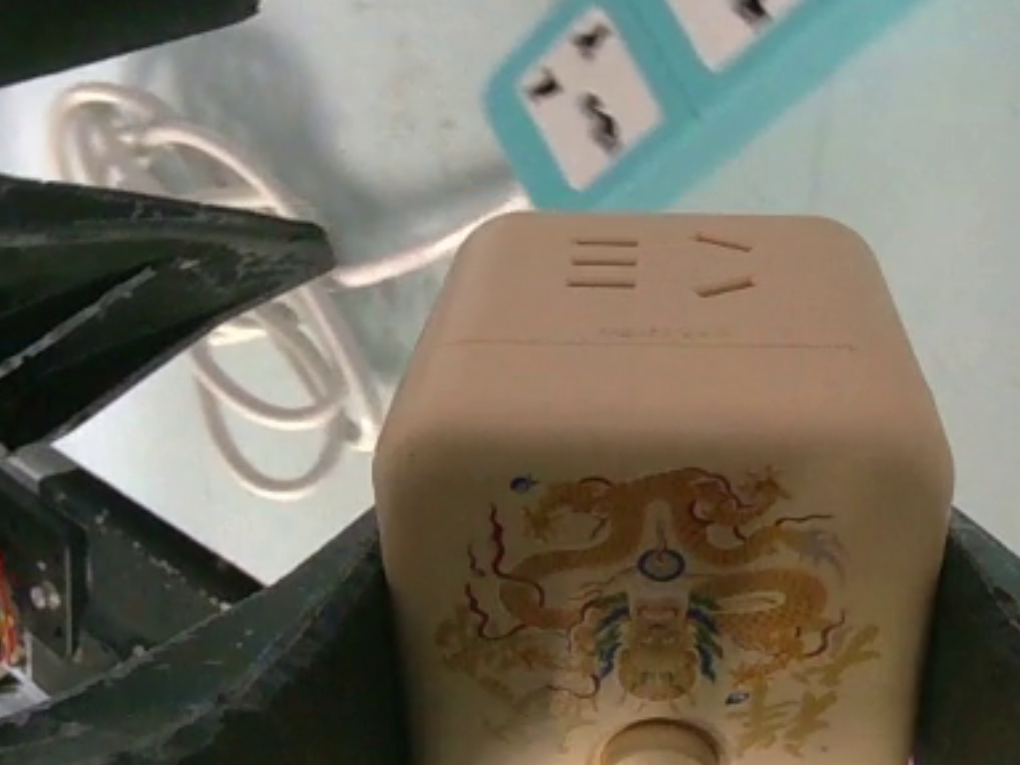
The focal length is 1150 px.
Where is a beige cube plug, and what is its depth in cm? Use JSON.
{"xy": [670, 471], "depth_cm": 10.6}
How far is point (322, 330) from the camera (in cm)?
36.3
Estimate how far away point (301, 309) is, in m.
0.38
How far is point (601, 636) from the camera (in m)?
0.10
